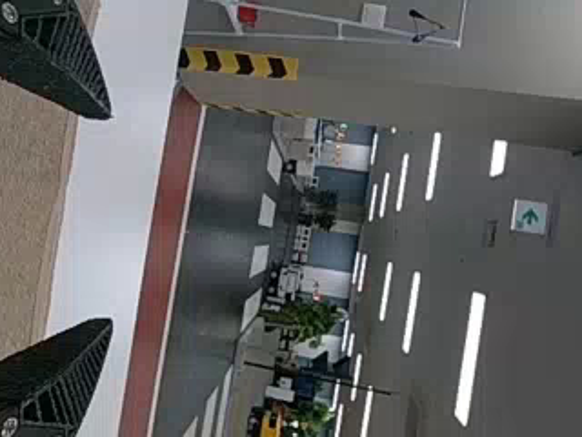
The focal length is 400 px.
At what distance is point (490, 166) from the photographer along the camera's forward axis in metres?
4.249

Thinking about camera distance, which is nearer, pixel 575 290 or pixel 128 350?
pixel 128 350

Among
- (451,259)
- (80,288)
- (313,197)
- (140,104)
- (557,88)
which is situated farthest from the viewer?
(313,197)

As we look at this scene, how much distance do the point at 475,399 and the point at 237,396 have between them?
14.612 ft

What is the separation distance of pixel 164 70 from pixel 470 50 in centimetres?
202.8

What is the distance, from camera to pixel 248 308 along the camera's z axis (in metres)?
7.101

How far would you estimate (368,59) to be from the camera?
215.5 centimetres

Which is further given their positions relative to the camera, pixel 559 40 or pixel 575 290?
pixel 575 290

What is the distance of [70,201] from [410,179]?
7.892 m

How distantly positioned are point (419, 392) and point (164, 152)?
15.381ft

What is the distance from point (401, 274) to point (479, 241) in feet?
11.163

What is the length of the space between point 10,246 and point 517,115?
103.46 inches

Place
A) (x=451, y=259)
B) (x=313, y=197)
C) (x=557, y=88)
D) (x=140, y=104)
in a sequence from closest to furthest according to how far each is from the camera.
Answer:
(x=140, y=104)
(x=557, y=88)
(x=451, y=259)
(x=313, y=197)

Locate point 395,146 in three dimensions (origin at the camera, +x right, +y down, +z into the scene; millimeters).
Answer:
(2447, -1698, 9467)

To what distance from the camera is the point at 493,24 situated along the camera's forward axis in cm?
211.3

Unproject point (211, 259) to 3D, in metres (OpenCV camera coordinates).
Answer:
(-0.859, 0.441, 4.218)

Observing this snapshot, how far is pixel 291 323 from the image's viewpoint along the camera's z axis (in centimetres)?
882.0

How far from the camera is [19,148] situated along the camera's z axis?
31.0cm

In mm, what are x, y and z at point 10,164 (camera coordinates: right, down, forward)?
(-227, -43, 303)

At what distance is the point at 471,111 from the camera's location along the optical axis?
2389mm

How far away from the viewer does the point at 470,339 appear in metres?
3.951

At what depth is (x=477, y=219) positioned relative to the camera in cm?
436.8
